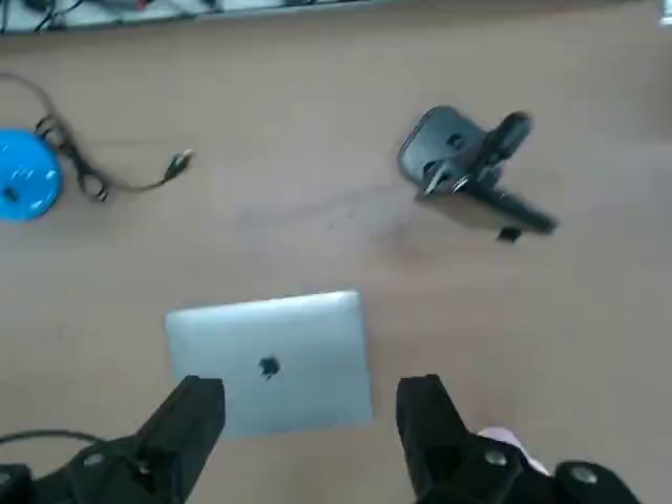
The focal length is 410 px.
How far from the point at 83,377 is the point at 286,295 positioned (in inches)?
13.86

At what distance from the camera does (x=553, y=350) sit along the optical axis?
645mm

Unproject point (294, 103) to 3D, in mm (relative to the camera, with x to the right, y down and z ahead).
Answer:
(-69, -235, 621)

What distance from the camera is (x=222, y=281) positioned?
63.6cm

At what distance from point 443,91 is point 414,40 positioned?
9.0cm

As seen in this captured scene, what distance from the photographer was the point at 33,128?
24.51 inches

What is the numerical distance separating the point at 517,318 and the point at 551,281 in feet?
0.261

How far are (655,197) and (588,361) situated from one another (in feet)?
0.913

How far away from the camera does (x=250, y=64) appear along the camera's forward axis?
0.618 meters

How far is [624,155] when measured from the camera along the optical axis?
62.7cm

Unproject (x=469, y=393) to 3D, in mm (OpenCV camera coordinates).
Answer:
(209, 220, 648)

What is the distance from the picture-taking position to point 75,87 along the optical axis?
619mm

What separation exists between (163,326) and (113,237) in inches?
6.23

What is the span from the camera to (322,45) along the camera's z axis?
616 millimetres

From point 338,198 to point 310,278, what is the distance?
0.132 m

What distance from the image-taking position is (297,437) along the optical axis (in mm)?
650

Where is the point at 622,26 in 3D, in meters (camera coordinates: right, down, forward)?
(0.432, -0.351, 0.616)

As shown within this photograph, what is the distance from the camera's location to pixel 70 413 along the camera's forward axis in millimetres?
647
